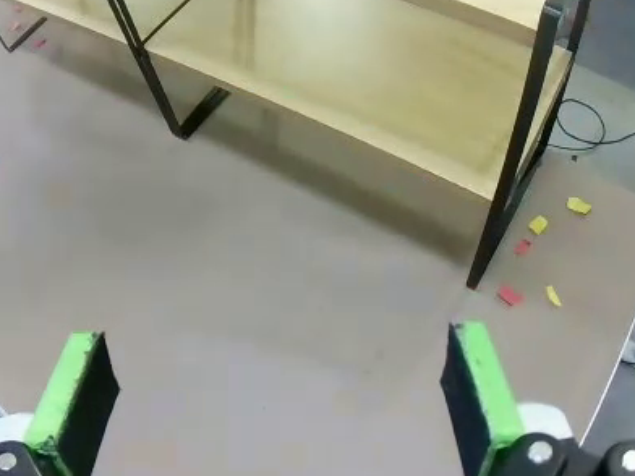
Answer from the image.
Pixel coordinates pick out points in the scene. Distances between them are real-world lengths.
Could you work out the distance between the spot at (x=533, y=350) and the spot at (x=446, y=107)? A rough figure will do. Write numbers in words. Twenty-five centimetres.
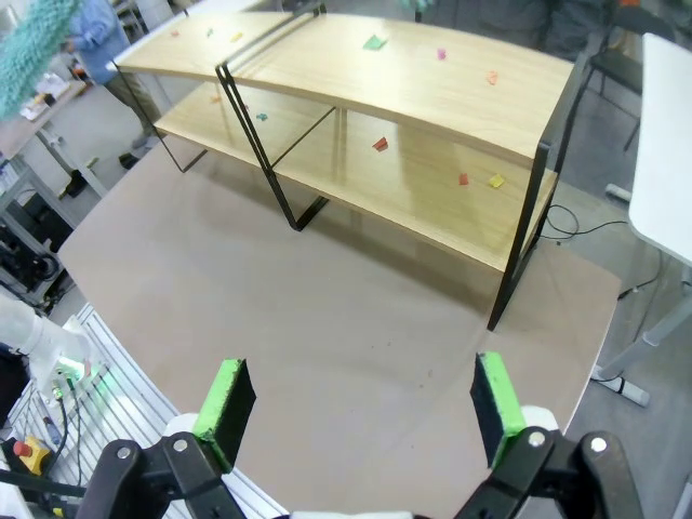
Could you work out the distance between the spot at (x=634, y=307) and the spot at (x=204, y=481)? A rough figure will do. Write numbers in words. One hundred eighty-three centimetres.
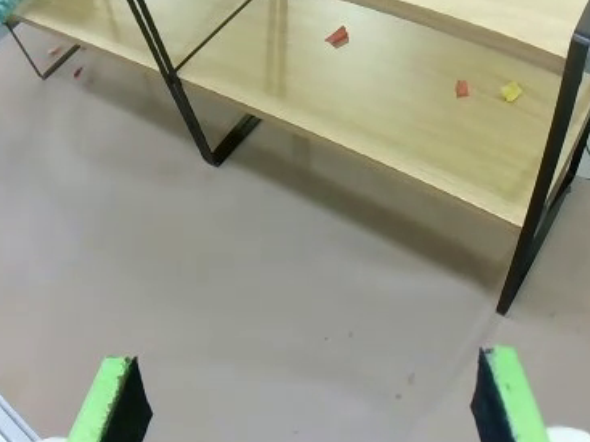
Could you work out the distance between the spot at (x=513, y=114) and the spot at (x=119, y=169)? A rough figure will do. Write numbers in words. Fifty-one centimetres.
